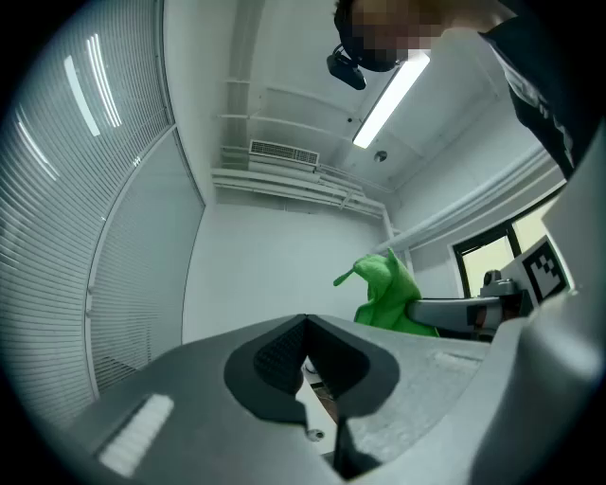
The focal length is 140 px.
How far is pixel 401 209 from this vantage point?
2185 millimetres

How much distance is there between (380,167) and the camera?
2.080 meters

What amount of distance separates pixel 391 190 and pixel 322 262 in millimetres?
1881

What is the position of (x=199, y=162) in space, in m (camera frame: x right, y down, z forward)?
(-1.096, -0.842, 1.172)

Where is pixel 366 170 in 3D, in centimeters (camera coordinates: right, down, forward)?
(106.4, -123.7, 218.0)

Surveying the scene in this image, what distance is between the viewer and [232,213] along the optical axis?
186.2 cm

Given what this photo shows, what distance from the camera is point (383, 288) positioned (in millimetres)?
144

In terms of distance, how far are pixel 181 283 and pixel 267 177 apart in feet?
5.083

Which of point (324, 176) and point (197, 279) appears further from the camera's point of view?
point (324, 176)

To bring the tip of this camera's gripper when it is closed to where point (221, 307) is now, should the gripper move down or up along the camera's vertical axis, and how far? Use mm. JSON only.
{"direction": "down", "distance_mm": 667}

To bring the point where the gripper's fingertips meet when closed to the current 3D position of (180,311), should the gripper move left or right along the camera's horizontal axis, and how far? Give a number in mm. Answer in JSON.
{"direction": "left", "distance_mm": 1258}

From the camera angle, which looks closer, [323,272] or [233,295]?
[233,295]

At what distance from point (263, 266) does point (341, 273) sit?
1081 millimetres

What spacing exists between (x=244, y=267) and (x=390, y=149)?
8.778ft

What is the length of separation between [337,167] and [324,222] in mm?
907

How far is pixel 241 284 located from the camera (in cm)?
155.3

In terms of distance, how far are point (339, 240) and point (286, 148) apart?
4.960 feet

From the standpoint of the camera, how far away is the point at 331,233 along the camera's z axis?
2.241 meters

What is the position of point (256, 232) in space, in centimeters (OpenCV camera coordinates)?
(-65.5, -14.3, 186.5)

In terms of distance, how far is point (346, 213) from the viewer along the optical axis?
2528mm

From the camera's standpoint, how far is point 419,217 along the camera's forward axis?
181.9cm

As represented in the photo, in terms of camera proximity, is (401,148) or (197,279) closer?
(197,279)

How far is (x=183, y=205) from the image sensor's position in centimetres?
107.8

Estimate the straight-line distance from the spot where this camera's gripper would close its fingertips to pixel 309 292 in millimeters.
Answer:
1743

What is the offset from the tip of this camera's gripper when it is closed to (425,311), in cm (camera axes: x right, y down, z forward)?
(11.9, 1.8, 0.5)
